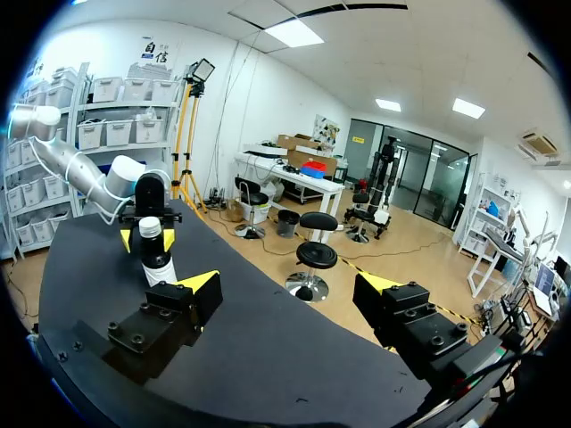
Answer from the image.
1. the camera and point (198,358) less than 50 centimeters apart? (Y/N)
Y
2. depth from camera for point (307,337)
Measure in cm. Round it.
31
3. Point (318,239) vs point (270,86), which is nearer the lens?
point (318,239)
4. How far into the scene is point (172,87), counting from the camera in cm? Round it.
122
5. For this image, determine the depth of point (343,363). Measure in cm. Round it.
25
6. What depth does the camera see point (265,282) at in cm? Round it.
44
